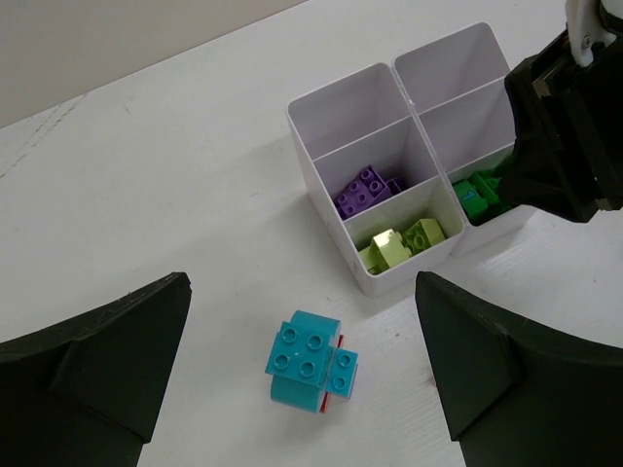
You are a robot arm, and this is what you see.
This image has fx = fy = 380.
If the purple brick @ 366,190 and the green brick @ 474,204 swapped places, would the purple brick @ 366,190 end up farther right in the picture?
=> yes
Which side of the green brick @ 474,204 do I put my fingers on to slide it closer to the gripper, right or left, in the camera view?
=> right
